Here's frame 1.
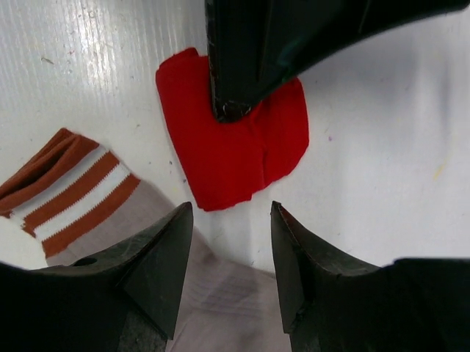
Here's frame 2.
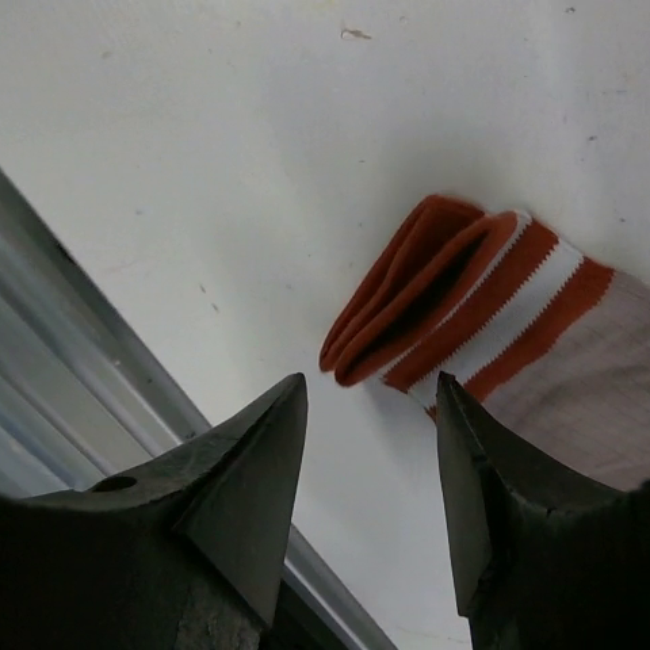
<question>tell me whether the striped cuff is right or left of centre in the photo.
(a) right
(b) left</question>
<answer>(a) right</answer>
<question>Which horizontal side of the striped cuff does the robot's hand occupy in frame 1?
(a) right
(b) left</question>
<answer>(a) right</answer>
